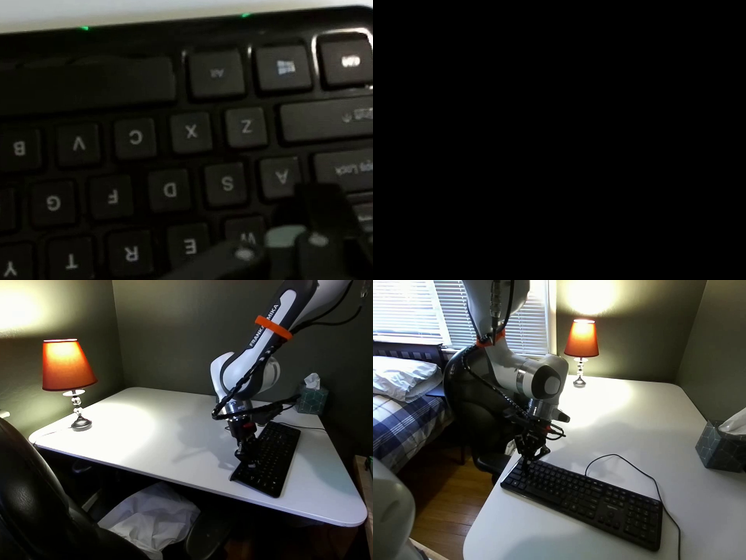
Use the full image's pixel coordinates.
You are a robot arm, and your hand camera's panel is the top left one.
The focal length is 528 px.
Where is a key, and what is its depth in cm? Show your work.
Location: (281, 175)
Edges: (278, 158), (282, 197)
Span in pixels = √((282 − 278)² + (197 − 158)²) = 39 px
True span ≈ 1.3 cm
Depth = focal length × true span / span in pixels = 528 × 1.3 / 39 = 17.6 cm
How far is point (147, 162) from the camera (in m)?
0.18
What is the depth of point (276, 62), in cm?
18.6
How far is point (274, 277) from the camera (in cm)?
12.3
